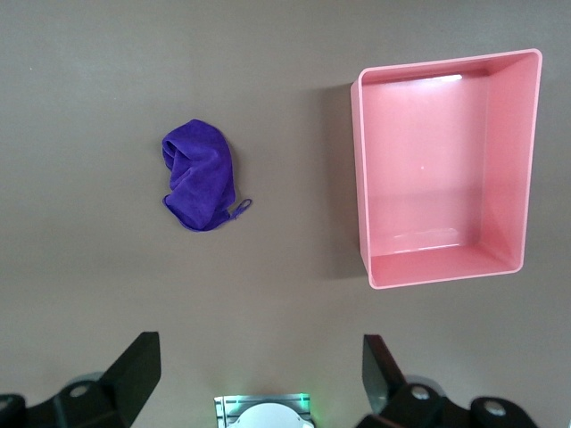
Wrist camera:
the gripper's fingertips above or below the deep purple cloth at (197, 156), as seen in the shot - Below
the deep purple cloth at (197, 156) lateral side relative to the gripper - Left
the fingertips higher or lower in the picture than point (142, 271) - Lower
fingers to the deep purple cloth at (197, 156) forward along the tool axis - 15 in
